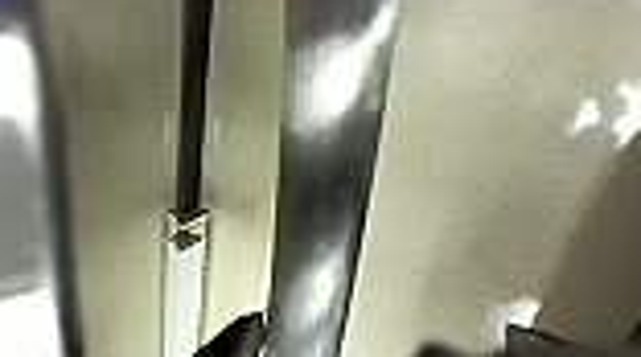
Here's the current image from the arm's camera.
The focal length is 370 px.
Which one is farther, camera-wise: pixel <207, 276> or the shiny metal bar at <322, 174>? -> Pixel <207, 276>.
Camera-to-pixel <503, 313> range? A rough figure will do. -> Roughly 62 centimetres.
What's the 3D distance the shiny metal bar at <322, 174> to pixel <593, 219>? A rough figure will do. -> Roughly 49 centimetres.
